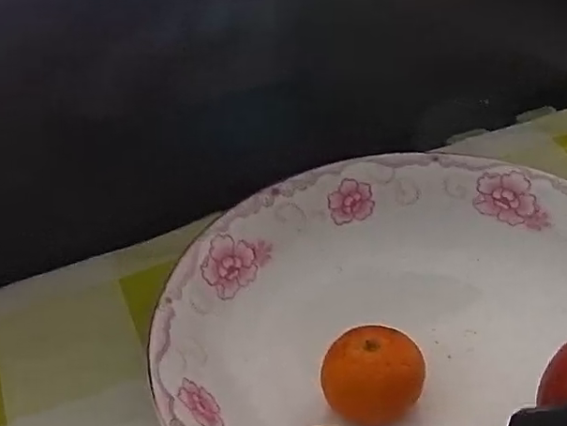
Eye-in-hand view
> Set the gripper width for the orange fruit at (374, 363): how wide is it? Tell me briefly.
I'd put it at 3.2 cm.
